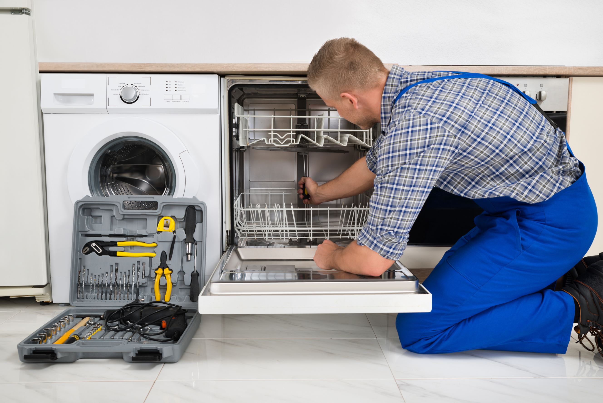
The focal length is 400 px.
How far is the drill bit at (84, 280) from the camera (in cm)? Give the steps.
Edge pixels: (85, 266), (83, 299)
Actual span parallel to the image plane: about 12.3 cm
Apparent span = sqrt((85 - 83)^2 + (299 - 266)^2) = 33 px
Distance from the camera = focal length * actual span / apparent span = 400 * 12.3 / 33 = 149.1 cm
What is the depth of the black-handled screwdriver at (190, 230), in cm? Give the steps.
Edge pixels: (189, 205), (190, 260)
Actual span parallel to the image plane: about 20.1 cm
Apparent span = sqrt((190 - 189)^2 + (260 - 205)^2) = 55 px
Distance from the camera = focal length * actual span / apparent span = 400 * 20.1 / 55 = 146.2 cm
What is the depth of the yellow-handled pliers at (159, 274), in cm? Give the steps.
Edge pixels: (162, 251), (160, 300)
Actual span parallel to the image plane: about 18.4 cm
Apparent span = sqrt((162 - 160)^2 + (300 - 251)^2) = 49 px
Distance from the camera = focal length * actual span / apparent span = 400 * 18.4 / 49 = 150.2 cm
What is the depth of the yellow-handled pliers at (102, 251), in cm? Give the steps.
Edge pixels: (81, 252), (154, 253)
Actual span parallel to the image plane: about 27.3 cm
Apparent span = sqrt((154 - 81)^2 + (253 - 252)^2) = 73 px
Distance from the camera = focal length * actual span / apparent span = 400 * 27.3 / 73 = 149.6 cm
